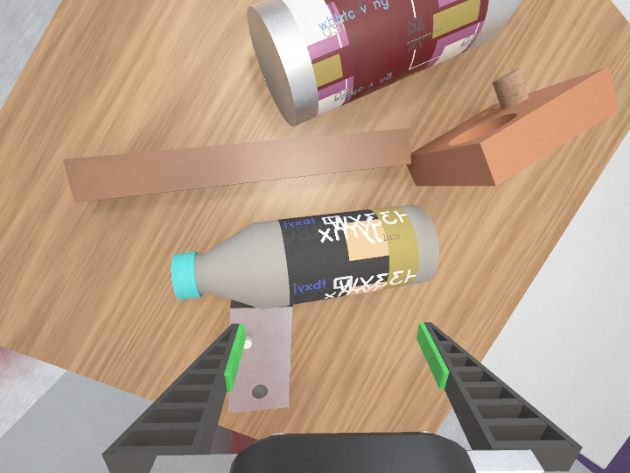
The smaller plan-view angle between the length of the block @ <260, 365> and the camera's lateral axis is 87 degrees.
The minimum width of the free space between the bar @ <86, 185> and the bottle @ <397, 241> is 1.1 in.
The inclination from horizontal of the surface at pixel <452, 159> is 90 degrees.
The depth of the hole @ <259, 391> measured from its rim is 0.6 in.
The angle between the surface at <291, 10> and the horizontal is 27 degrees.
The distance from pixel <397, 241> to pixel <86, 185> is 7.8 in.
